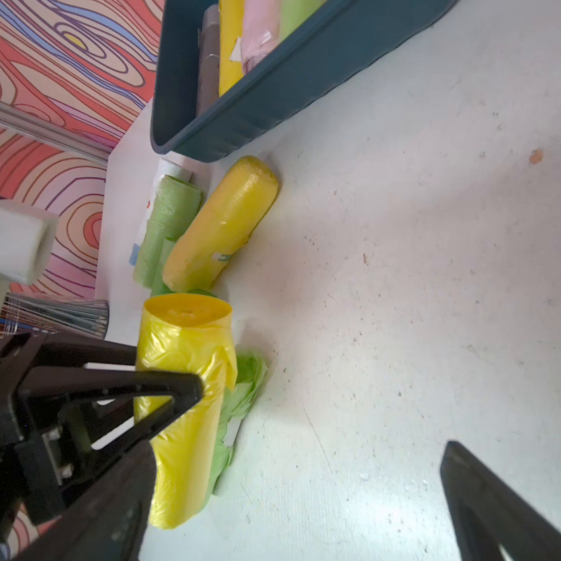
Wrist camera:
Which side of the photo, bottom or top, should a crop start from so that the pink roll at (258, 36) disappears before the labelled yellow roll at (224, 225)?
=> top
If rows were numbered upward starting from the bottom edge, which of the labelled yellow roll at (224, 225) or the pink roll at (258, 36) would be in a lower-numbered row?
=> the labelled yellow roll
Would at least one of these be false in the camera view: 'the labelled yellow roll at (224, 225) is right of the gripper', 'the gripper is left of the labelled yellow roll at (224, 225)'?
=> yes
